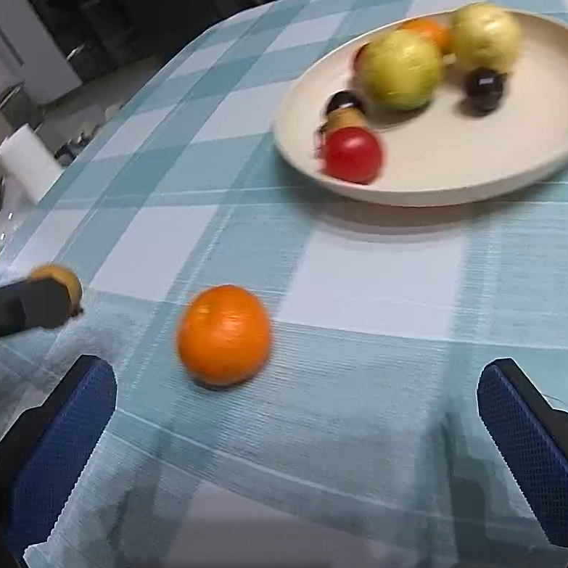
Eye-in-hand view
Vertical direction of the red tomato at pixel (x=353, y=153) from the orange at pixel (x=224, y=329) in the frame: up
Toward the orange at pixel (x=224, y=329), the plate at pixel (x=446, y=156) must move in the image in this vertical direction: down.
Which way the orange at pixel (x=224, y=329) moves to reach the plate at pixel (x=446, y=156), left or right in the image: right.
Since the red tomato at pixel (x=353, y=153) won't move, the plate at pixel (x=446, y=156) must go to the left in the image to meet it.
